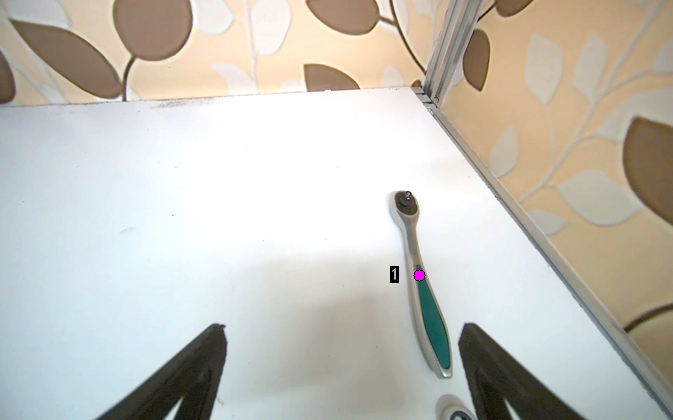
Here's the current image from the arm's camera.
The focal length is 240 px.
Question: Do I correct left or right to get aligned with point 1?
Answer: right

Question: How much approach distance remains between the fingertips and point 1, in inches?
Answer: 4.3

